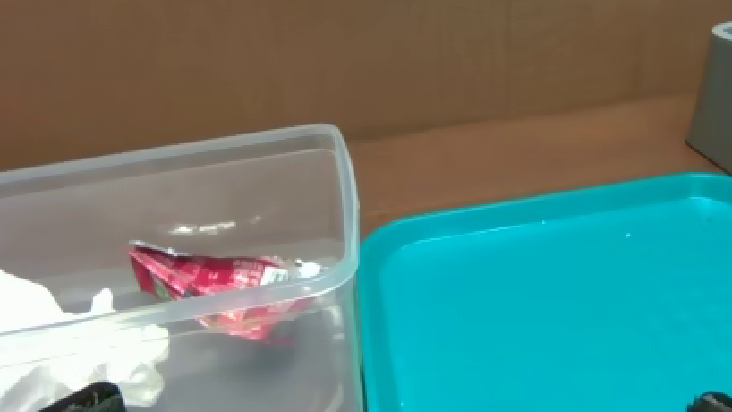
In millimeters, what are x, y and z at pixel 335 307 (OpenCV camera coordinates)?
(-12, 40, 234)

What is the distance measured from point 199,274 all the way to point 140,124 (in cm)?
30.8

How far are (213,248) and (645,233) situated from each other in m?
0.312

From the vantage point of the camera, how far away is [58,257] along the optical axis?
1.340ft

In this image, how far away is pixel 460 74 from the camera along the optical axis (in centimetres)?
59.9

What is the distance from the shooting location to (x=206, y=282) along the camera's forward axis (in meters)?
0.372

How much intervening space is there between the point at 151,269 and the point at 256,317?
0.173 meters

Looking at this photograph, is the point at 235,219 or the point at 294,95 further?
the point at 294,95

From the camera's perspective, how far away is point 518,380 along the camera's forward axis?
308mm

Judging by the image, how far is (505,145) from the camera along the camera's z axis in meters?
0.563

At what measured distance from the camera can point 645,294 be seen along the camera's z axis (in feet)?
1.149

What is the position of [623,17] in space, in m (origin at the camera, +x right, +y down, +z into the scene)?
(0.262, -0.192, 0.572)

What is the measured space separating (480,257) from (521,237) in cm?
3.8

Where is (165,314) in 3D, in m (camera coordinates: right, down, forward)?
(-0.076, 0.041, 0.227)

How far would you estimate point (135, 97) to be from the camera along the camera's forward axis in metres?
0.608

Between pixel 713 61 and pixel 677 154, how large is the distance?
0.083m

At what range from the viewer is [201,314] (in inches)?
8.85

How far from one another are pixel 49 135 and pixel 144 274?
1.066 feet

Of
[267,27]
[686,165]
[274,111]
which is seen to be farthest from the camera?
[274,111]

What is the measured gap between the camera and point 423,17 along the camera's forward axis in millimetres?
569

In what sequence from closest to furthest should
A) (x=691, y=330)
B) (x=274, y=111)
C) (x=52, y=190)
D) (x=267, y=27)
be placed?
(x=691, y=330) → (x=52, y=190) → (x=267, y=27) → (x=274, y=111)

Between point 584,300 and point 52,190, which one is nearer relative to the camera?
point 584,300

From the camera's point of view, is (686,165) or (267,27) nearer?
(686,165)
